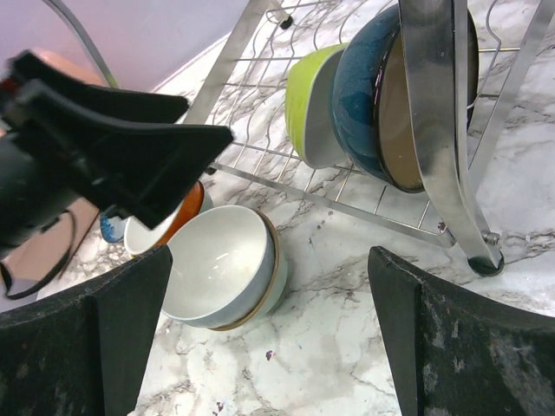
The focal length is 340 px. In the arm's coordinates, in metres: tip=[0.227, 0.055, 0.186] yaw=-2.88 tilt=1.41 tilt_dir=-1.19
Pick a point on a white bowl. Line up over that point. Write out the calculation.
White bowl: pixel (222, 250)
Where the gripper would land: (404, 318)
Gap right in the picture ≈ -0.152 m
Gap up in the picture ≈ 0.077 m
Picture right, in the arm's axes = (cos(yaw), sin(yaw)) = (cos(-2.88), sin(-2.88)) = (-0.966, -0.259)
Picture up, in the arm's axes = (-sin(yaw), cos(yaw)) = (0.259, -0.966)
Move = gap right · picture right + gap up · picture up = -0.152 · (-0.966, -0.259) + 0.077 · (0.259, -0.966) = (0.167, -0.035) m
New position = tip + move = (0.227, 0.055) + (0.167, -0.035) = (0.394, 0.020) m
Length of the move = √(0.167² + (-0.035)²) = 0.171 m
Lined up to begin with (within 0.02 m)? 0.171 ≥ 0.02, so no
